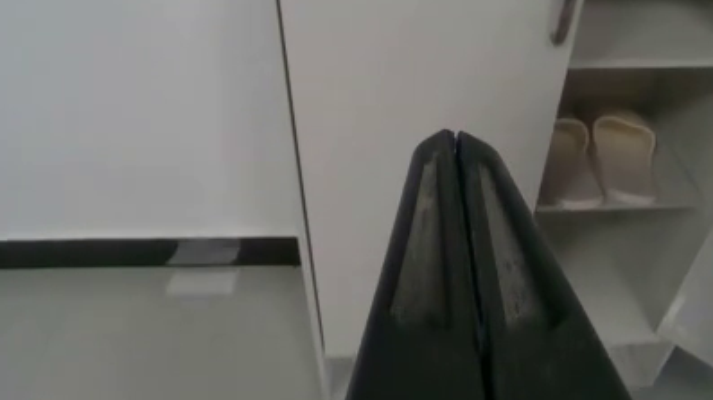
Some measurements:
direct distance point [228, 31]–the closed door at [410, 79] - 37.6 centimetres
estimated 3D distance, point [631, 88] to point [51, 207] - 102.2 centimetres
3D dist point [193, 316] to point [205, 248] - 12.8 centimetres
the closed door at [410, 79] distance from viewpoint - 56.4 centimetres
depth at point [51, 207] - 107.9 centimetres
depth of point [193, 316] - 110.0 centimetres
point [264, 137] → point [9, 106] length - 37.8 centimetres
distance camera to point [228, 31] - 83.5 centimetres
